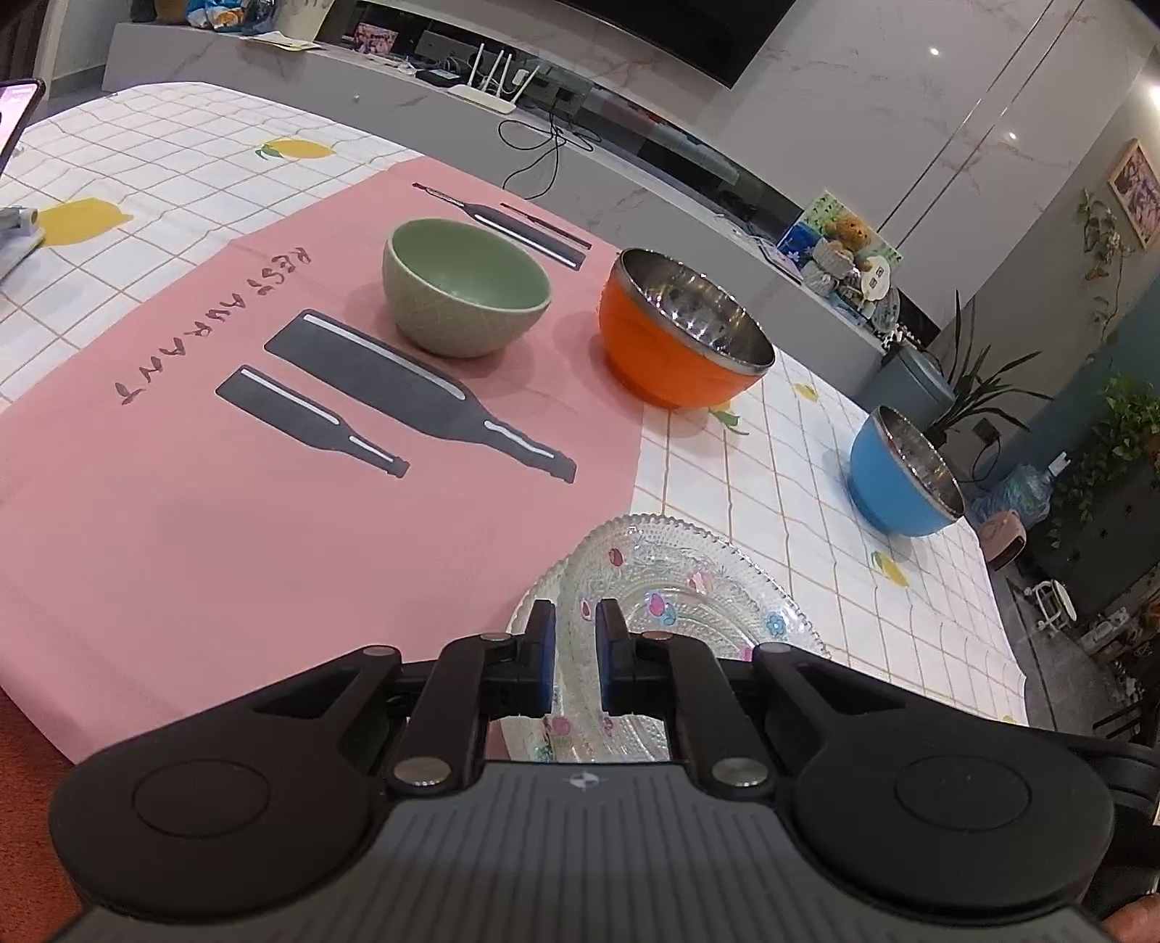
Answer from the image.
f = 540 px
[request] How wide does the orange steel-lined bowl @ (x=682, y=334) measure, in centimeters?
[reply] 11.2 cm
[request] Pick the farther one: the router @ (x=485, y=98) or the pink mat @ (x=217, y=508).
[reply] The router
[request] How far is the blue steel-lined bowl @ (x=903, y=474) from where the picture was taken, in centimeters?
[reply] 38.3 cm
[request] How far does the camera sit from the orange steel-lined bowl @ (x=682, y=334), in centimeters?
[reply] 30.4 cm
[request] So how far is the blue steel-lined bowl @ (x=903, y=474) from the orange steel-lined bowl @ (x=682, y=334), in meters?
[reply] 0.231 m
